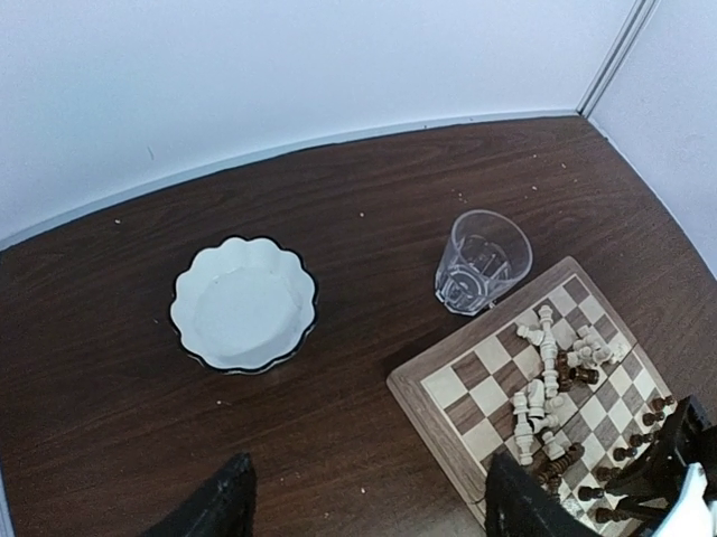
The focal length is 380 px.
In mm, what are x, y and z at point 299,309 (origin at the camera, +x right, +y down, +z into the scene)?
(-65, 28, 351)

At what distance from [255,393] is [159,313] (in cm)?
13.5

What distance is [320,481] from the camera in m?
0.30

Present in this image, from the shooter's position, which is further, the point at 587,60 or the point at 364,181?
the point at 587,60

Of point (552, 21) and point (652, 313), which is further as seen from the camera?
point (552, 21)

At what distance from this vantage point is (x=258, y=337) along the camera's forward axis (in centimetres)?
34.6

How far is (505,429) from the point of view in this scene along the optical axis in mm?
316

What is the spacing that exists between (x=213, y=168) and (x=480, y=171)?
37.8cm

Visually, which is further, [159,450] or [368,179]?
[368,179]

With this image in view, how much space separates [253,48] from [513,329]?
0.42m

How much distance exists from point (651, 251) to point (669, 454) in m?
0.47

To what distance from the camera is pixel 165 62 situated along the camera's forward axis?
326mm

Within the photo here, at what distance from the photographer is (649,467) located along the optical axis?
19.1cm

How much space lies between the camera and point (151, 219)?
1.335ft

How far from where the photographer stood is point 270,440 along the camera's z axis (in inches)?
12.14

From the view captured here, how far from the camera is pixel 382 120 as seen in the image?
0.55m

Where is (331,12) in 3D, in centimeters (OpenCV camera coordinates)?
(-4.4, -31.2, 36.6)
